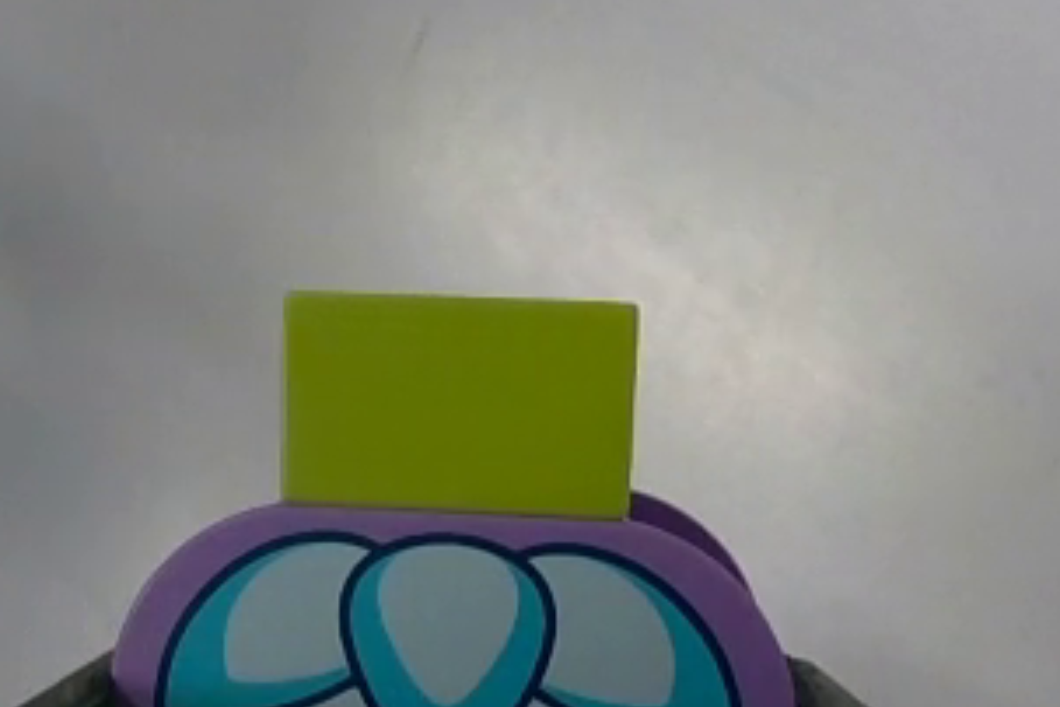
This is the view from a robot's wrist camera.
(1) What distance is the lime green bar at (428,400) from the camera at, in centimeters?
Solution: 11.9 centimeters
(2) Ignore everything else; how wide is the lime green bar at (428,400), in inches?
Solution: 0.7 inches
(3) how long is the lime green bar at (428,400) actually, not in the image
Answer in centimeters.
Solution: 3.0 centimeters
